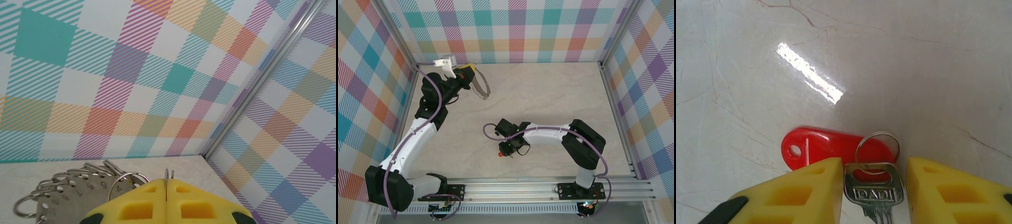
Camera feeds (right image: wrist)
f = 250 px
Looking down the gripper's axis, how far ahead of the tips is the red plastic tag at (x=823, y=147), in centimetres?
Approximately 0.8 centimetres.
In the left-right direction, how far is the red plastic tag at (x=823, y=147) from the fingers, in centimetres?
2.0 centimetres left to line up with the red plastic tag at (x=823, y=147).
